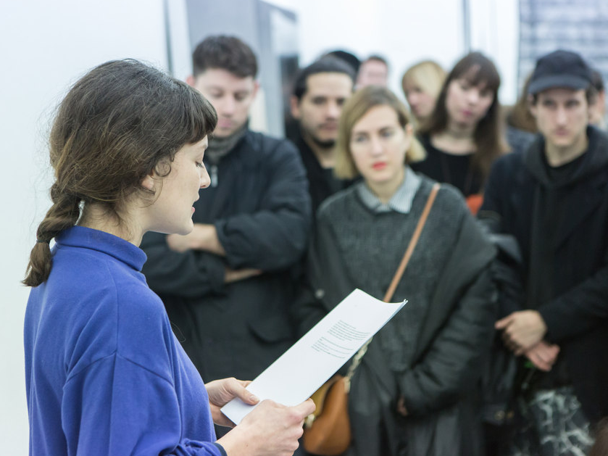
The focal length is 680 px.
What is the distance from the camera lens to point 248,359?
2.49 m

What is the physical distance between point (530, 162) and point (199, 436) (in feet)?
7.10

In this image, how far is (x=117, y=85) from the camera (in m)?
1.15

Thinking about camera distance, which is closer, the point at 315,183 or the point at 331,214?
the point at 331,214

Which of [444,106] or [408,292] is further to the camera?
[444,106]

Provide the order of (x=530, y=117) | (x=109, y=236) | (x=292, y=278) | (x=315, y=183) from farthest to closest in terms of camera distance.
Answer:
(x=530, y=117), (x=315, y=183), (x=292, y=278), (x=109, y=236)

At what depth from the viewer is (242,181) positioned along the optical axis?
2622 millimetres

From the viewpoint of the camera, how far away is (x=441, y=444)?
241cm

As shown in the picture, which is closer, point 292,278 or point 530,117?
point 292,278

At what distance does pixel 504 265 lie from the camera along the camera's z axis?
9.13ft

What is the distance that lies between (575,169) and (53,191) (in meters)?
2.25

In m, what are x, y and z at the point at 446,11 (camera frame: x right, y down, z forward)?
(1.48, -2.26, 7.06)

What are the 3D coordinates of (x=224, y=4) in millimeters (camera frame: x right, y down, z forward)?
(-401, -1122, 3417)

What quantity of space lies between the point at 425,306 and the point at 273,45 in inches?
87.7

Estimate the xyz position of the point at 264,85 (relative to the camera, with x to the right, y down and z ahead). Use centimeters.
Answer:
(-23, -83, 398)

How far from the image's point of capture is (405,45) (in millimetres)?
6909

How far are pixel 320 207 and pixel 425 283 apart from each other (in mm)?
570

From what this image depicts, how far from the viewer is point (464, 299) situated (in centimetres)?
246

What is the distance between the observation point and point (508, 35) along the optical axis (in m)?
7.07

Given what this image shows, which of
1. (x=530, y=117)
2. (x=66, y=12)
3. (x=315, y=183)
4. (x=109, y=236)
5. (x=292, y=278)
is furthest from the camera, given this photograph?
(x=530, y=117)

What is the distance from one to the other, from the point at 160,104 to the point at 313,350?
0.60 meters

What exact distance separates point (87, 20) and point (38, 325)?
155 centimetres

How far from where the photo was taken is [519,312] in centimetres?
277
